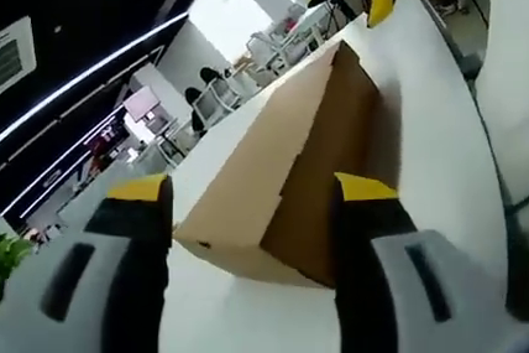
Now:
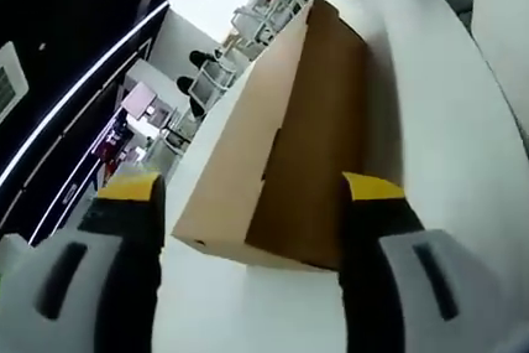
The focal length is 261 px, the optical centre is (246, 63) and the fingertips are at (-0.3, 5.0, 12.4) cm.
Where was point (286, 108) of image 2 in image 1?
[306, 137]
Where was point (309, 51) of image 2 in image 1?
[330, 91]
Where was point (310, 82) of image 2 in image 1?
[326, 118]
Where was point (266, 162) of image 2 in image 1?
[284, 181]
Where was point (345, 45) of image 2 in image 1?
[359, 89]
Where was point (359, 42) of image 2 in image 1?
[371, 89]
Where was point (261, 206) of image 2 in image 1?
[276, 217]
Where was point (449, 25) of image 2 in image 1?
[455, 87]
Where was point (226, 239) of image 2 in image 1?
[237, 243]
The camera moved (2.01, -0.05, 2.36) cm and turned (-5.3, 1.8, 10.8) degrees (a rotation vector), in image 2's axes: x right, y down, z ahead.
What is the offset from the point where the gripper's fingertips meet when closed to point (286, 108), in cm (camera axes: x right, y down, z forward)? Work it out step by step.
In image 1: (306, 137)
Lens distortion: too large to triangulate
Depth: about 18.7 cm
Right of the camera = (x - centre x) * depth / focal length = (286 - 246) * 18.7 / 261 = 2.9 cm
Down from the camera = (y - centre y) * depth / focal length = (108 - 63) * 18.7 / 261 = 3.2 cm
Offset = (right, down, depth) - fingertips = (2.9, 3.2, 18.7) - (-0.3, 5.0, 12.4) = (3.2, -1.8, 6.3) cm
Between the fingers? no
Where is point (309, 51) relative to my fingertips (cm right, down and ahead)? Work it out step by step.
In image 1: (330, 91)
Lens distortion: too large to triangulate
Depth: about 24.4 cm
Right of the camera = (x - centre x) * depth / focal length = (309 - 246) * 24.4 / 261 = 5.9 cm
Down from the camera = (y - centre y) * depth / focal length = (51 - 63) * 24.4 / 261 = -1.1 cm
Offset = (right, down, depth) - fingertips = (5.9, -1.1, 24.4) - (-0.3, 5.0, 12.4) = (6.2, -6.1, 12.0) cm
Between the fingers? no
